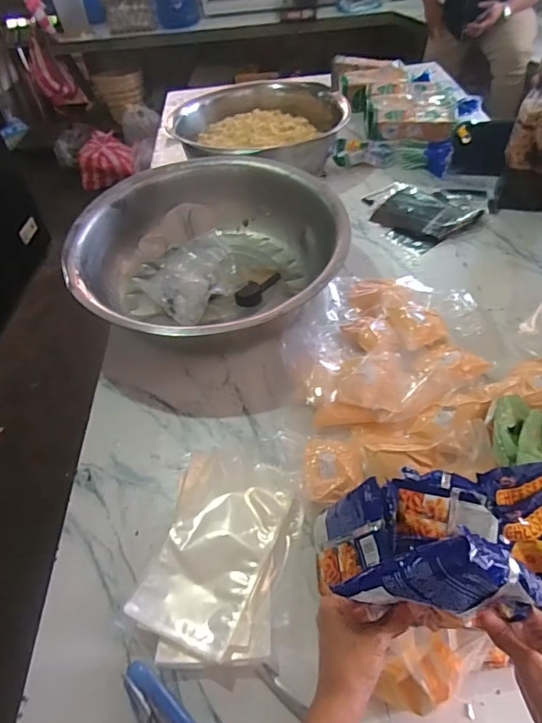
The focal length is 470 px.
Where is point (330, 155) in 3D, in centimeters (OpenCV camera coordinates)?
(19.7, -68.4, 155.8)

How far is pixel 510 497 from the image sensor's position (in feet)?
2.15

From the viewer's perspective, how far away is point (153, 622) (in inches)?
24.55

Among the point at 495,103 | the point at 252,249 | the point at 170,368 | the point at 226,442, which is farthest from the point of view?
the point at 495,103

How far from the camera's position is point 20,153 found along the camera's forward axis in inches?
82.90

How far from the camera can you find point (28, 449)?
1816 mm

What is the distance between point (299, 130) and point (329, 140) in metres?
0.10

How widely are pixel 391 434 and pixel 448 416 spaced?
0.10 meters

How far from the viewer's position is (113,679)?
622 millimetres

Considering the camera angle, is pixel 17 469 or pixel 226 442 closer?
pixel 226 442

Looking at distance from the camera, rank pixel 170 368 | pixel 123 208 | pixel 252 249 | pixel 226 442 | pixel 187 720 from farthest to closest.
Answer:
pixel 252 249
pixel 123 208
pixel 170 368
pixel 226 442
pixel 187 720

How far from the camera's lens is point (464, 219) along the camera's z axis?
4.050ft

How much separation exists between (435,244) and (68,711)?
1.19 m

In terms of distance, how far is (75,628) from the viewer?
0.65 meters

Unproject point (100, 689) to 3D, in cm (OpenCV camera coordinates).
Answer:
(-22.2, 42.8, 61.3)

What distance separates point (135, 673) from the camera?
0.59 metres

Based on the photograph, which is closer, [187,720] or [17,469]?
[187,720]

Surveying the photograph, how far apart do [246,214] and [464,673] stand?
42.28 inches

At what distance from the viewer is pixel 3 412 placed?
6.087 ft

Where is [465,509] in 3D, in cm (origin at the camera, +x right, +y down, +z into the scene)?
(26.5, 20.2, 64.0)

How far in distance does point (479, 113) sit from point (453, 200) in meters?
0.58

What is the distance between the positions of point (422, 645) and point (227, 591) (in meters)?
0.26

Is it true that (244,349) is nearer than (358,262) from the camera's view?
Yes
